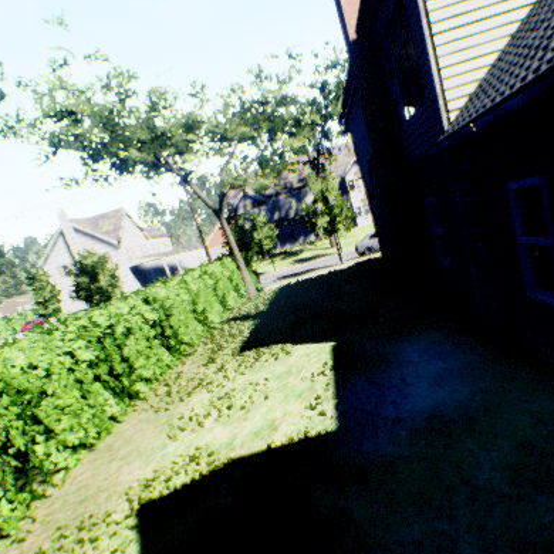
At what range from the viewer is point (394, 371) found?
761 cm

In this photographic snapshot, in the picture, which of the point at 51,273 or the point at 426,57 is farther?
the point at 51,273

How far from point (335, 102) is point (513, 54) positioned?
1879 inches

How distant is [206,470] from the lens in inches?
251

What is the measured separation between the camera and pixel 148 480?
21.9ft

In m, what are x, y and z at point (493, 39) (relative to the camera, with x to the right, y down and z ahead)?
(3.52, -3.77, 7.51)

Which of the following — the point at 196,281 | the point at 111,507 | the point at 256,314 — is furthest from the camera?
the point at 196,281

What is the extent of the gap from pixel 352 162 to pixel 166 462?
188 ft

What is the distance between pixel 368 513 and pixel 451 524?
91 centimetres

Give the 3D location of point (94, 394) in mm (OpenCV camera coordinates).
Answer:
(-3750, 2512, 9767)

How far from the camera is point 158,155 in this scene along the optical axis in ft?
88.8

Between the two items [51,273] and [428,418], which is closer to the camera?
[428,418]

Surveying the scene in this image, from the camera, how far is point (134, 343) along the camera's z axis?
12478 millimetres

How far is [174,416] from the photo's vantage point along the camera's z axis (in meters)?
9.34

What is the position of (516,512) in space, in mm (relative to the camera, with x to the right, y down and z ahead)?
(2059, 2029, 3469)

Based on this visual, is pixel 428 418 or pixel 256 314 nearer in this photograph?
pixel 428 418

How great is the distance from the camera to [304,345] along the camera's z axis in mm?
11493

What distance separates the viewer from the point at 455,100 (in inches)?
302

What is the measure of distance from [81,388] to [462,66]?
30.3 ft

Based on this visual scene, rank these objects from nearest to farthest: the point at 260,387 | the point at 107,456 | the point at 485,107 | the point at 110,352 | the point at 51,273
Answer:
the point at 485,107 → the point at 107,456 → the point at 260,387 → the point at 110,352 → the point at 51,273

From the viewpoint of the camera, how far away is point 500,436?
4559 millimetres

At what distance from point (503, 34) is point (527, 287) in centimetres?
426

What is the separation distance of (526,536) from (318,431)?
3.55m
